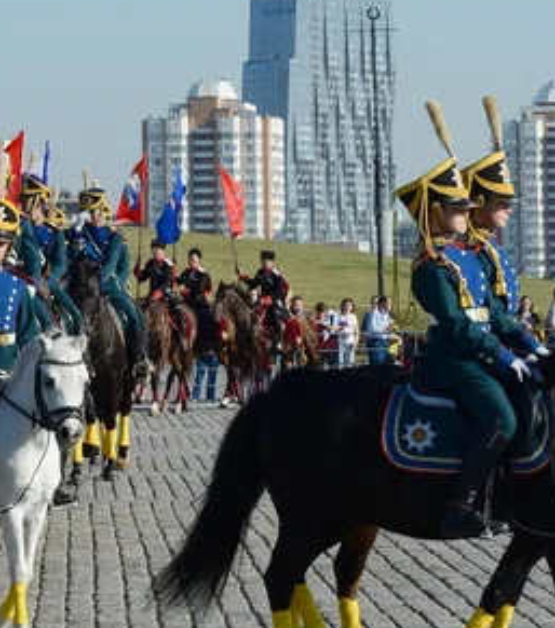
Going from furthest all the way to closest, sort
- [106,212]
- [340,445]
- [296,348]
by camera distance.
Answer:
1. [296,348]
2. [106,212]
3. [340,445]

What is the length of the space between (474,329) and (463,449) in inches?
22.2

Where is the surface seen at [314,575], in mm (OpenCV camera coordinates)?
(235, 1675, 17399)

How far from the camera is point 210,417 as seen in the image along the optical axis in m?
41.7

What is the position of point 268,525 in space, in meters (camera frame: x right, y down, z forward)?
(-0.07, 1.65, 21.18)

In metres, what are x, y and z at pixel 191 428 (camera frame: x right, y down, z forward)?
(-1.22, 1.61, 38.08)

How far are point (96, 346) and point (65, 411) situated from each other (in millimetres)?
11236

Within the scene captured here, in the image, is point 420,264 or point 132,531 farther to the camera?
point 132,531

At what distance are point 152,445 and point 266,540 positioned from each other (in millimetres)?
13771

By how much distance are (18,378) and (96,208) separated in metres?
12.8

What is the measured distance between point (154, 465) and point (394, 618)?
14229 millimetres

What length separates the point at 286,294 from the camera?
1767 inches

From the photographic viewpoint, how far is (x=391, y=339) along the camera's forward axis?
47800 millimetres

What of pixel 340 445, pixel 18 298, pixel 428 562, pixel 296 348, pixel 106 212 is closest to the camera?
pixel 340 445

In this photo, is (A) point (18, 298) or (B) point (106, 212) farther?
(B) point (106, 212)

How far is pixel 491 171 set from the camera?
1320 centimetres

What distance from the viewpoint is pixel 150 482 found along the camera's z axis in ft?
86.8

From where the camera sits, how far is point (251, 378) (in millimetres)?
44691

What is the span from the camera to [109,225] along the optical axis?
88.5 ft

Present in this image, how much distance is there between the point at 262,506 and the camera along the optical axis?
23245mm

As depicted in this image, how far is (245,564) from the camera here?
1885 cm

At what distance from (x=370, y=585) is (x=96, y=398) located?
8562mm

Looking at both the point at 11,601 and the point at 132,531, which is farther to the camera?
the point at 132,531
